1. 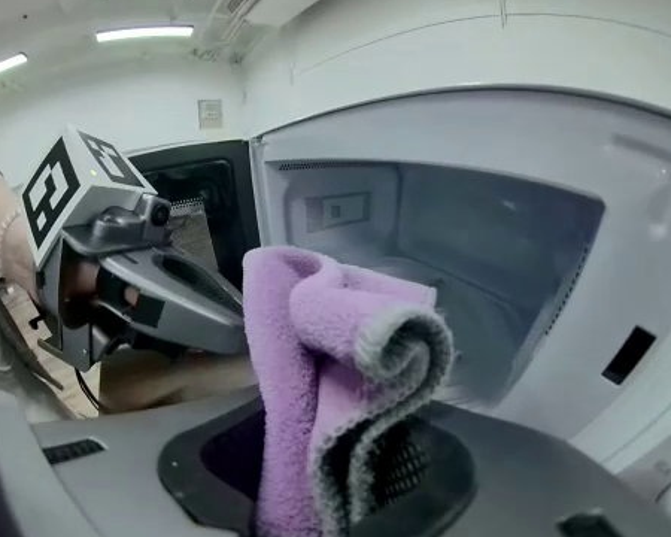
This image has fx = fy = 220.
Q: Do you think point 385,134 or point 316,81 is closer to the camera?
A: point 385,134
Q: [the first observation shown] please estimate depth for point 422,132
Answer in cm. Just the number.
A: 9
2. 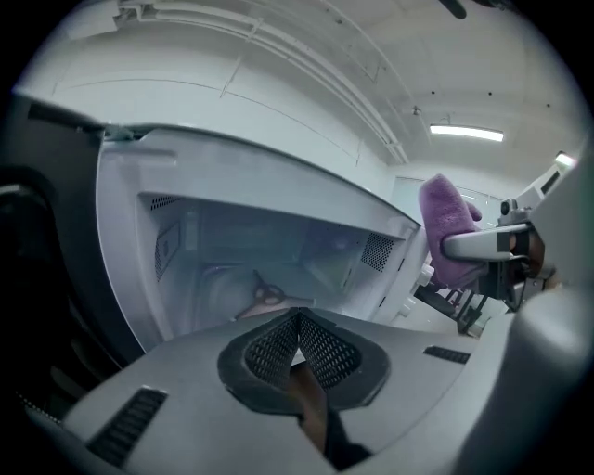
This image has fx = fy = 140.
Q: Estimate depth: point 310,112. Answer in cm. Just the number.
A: 170
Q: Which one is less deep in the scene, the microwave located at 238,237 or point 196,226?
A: point 196,226
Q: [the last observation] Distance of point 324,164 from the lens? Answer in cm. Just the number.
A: 213
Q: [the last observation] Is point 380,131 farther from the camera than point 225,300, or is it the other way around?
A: point 380,131
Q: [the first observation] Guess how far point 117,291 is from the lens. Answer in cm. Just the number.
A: 10
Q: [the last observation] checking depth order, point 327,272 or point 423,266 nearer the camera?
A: point 423,266
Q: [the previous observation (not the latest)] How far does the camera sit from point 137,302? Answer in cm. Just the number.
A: 10
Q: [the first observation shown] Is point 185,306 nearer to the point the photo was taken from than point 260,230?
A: yes
